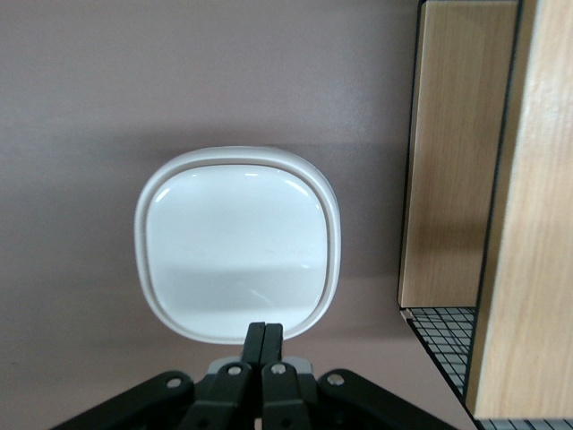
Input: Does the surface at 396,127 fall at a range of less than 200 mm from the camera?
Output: no
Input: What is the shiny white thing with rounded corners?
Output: A shallow dish or plate
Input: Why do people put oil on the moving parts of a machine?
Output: Oil reduces friction, so the parts move smoothly and wear out more slowly.
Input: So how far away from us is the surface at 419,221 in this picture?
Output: 343 mm
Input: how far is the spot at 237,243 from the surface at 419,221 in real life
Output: 203 mm
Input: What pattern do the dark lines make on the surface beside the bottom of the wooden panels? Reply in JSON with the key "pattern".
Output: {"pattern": "grid"}
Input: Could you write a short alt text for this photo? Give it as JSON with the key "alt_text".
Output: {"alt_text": "A black gripper near a glossy white dish on a plain surface, with light wooden panels at the right"}
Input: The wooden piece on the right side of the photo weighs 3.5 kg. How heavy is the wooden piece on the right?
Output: 3.5 kg
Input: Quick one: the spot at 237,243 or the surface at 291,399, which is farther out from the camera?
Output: the spot at 237,243
